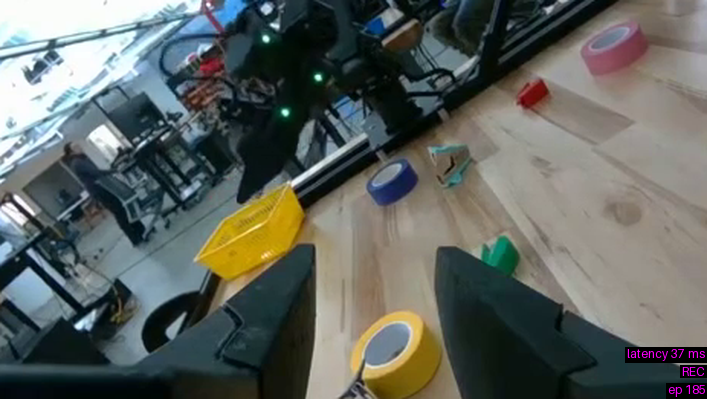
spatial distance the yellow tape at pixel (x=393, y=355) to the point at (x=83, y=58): 4.6 m.
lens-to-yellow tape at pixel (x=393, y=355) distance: 0.3 m.
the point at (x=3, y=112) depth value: 3.9 m.
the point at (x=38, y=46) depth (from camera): 3.9 m.
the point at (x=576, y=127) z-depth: 0.5 m.
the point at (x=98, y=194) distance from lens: 4.1 m.
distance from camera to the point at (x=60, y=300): 3.7 m.
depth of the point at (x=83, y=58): 4.1 m.
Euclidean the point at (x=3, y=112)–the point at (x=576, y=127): 4.6 m.
